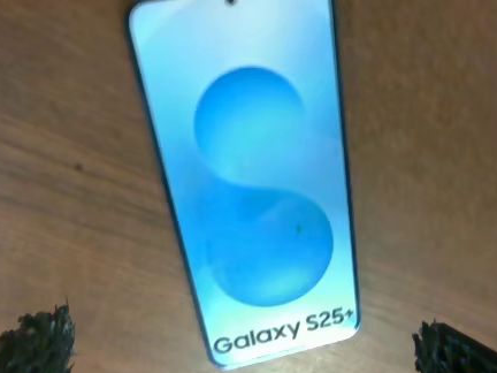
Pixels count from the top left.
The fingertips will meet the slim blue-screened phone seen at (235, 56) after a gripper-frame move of six millimetres left, sixty-one millimetres up and seventy-eight millimetres forward.
